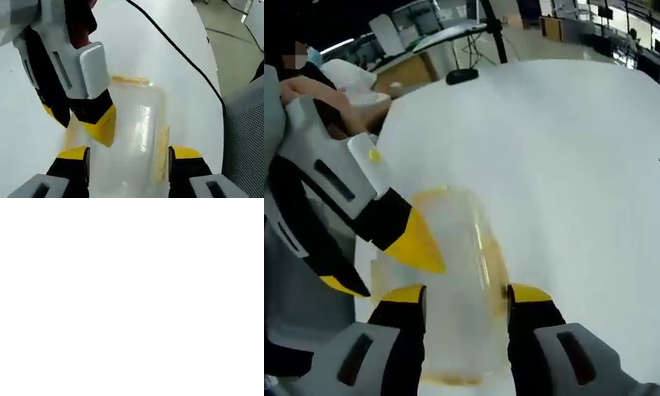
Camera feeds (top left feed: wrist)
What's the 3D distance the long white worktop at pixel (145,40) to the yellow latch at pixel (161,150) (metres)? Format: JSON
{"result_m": 0.258}
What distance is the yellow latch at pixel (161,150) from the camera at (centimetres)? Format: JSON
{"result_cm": 20.0}
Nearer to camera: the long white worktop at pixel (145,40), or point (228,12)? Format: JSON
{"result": "long white worktop at pixel (145,40)"}
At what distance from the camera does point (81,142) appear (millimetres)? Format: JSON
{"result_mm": 212}
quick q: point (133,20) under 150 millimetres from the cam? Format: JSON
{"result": false}
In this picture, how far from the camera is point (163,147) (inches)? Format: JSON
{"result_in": 7.9}
